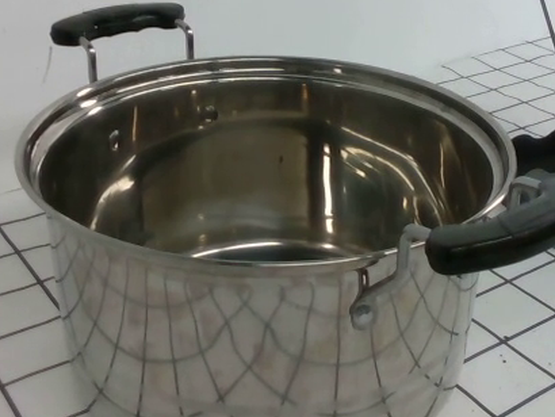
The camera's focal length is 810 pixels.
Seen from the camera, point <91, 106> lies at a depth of 17.1 inches.
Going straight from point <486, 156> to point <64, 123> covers 8.2 inches.
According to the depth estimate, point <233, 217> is 20.0 inches from the camera.
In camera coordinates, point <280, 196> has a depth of 20.0 inches.
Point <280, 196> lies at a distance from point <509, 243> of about 10.1 inches.
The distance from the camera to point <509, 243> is 10.4 inches.
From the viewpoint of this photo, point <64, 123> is 16.3 inches away.
